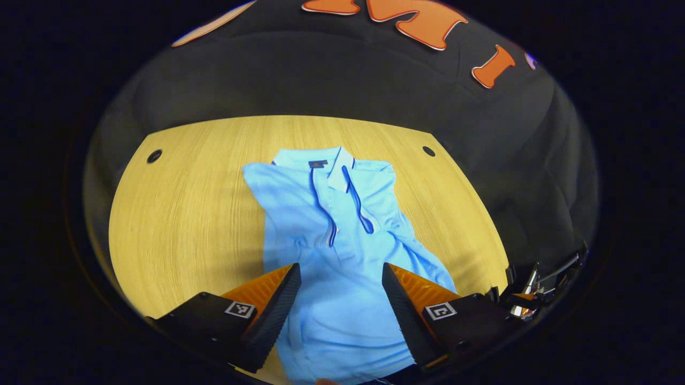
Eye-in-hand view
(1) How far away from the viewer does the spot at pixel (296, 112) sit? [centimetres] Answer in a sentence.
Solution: Seen from the camera, the spot at pixel (296, 112) lies at a depth of 43.6 centimetres.
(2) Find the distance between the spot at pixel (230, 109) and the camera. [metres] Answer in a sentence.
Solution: The spot at pixel (230, 109) lies at roughly 0.346 metres from the camera.
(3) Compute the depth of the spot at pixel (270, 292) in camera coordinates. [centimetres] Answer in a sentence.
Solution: The camera sees the spot at pixel (270, 292) at a depth of 9.1 centimetres.
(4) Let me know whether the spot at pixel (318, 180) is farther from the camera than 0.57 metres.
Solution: nope
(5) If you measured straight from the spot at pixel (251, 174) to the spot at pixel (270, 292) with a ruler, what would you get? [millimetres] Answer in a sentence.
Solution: The vector from the spot at pixel (251, 174) to the spot at pixel (270, 292) has a length of 240 millimetres.
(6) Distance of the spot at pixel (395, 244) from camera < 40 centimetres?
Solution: yep
